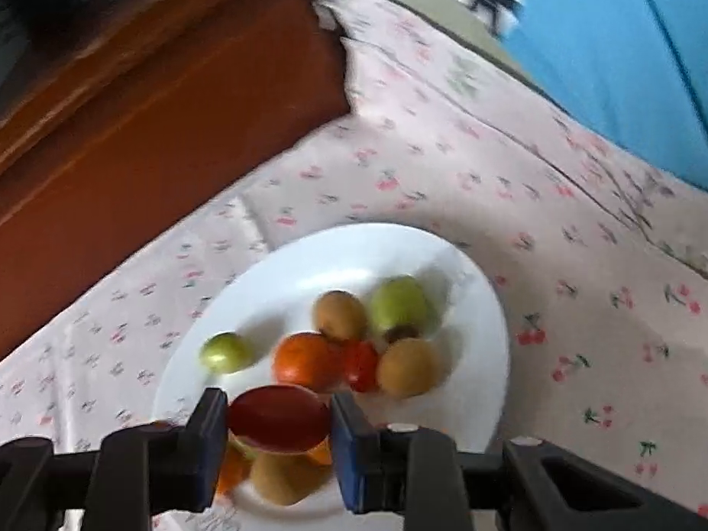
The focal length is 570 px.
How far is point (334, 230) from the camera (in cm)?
34.6
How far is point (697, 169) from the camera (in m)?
0.149
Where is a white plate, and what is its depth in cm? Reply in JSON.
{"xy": [267, 305], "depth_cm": 34.8}
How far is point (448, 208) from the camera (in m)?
0.328
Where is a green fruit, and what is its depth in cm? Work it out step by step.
Pixel: (225, 354)
Edges: (201, 362), (249, 344)
Size in pixels = sqrt((249 - 201)^2 + (362 - 344)^2) = 51 px
Real size: about 3.0 cm
Distance = focal length * real size / size in pixels = 570 * 3.0 / 51 = 33.5 cm
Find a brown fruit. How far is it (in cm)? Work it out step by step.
Pixel: (407, 370)
Edges: (376, 375), (439, 359)
Size in pixels = sqrt((439 - 376)^2 + (375 - 359)^2) = 65 px
Real size: about 2.9 cm
Distance = focal length * real size / size in pixels = 570 * 2.9 / 65 = 25.4 cm
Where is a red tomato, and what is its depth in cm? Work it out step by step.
Pixel: (360, 357)
Edges: (360, 341), (360, 392)
Size in pixels = 392 - 341 = 51 px
Real size: about 2.5 cm
Distance = focal length * real size / size in pixels = 570 * 2.5 / 51 = 27.9 cm
